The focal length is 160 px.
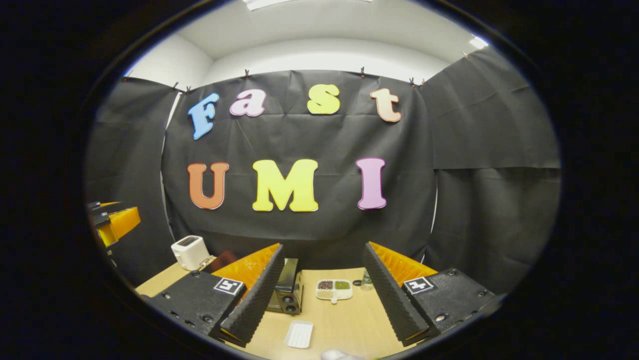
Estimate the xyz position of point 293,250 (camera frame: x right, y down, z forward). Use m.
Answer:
(-0.155, 0.432, 0.828)

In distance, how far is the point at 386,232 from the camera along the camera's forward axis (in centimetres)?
84.4

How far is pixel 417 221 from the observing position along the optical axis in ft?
2.74

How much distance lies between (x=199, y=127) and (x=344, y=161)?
94.9cm

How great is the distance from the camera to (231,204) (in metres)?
0.80

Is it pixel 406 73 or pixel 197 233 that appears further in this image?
pixel 406 73

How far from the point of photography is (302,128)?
0.85 metres

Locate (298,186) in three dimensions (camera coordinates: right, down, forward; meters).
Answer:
(-0.121, 0.020, 0.844)

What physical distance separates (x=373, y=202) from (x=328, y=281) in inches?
20.63

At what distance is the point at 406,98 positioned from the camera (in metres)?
0.86

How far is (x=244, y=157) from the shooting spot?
2.652ft

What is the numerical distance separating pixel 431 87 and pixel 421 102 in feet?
0.57

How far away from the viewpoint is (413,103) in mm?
859

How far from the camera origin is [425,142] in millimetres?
846

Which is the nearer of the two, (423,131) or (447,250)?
(447,250)

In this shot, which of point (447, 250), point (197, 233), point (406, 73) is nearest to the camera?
point (447, 250)

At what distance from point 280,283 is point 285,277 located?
40 mm

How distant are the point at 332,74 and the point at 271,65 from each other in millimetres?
482

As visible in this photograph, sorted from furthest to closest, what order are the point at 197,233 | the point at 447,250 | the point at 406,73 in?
1. the point at 406,73
2. the point at 197,233
3. the point at 447,250

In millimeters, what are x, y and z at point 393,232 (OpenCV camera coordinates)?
(426, 335, 843)

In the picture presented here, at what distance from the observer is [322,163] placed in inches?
33.56

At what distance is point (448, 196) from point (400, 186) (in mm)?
322

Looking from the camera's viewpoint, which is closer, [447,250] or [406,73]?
[447,250]
